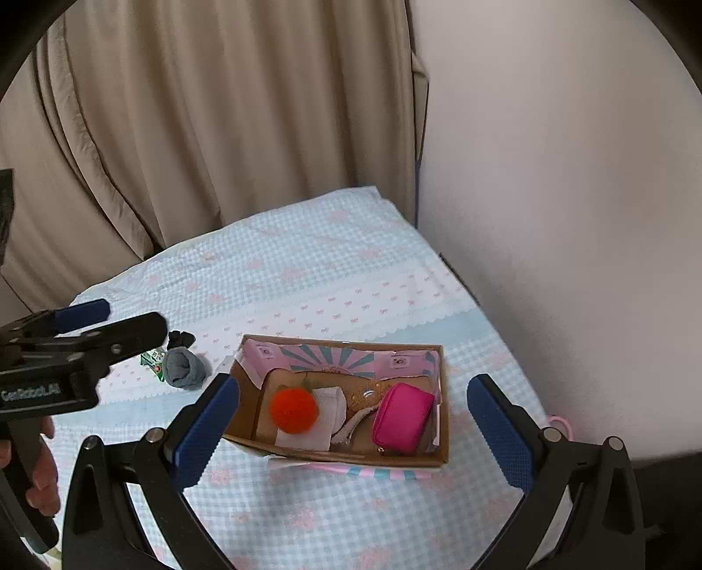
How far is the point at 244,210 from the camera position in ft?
2.79

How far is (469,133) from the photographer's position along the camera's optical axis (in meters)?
0.53

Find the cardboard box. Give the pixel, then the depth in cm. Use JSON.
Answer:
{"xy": [442, 410], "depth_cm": 30.6}

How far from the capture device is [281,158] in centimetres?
74.0

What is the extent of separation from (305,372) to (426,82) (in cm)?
81.9

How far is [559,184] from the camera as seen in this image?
0.34 metres

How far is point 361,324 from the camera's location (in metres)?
0.52

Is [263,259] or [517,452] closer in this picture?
[517,452]

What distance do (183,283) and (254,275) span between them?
0.783 feet

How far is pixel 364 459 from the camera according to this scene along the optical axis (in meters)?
0.27

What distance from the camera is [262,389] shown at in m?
0.43

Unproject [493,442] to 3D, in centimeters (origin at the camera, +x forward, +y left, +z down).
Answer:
(7.9, -5.2, 5.5)

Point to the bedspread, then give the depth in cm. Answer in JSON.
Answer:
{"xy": [307, 271], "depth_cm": 63.0}

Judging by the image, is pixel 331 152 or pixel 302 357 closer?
pixel 302 357

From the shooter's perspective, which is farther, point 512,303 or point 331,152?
point 331,152

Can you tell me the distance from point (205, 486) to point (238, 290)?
45.3cm

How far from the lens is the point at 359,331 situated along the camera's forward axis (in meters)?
0.50

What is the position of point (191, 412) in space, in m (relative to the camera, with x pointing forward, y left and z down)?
(0.074, 0.056, 0.041)

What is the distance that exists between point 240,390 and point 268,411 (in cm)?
6.2
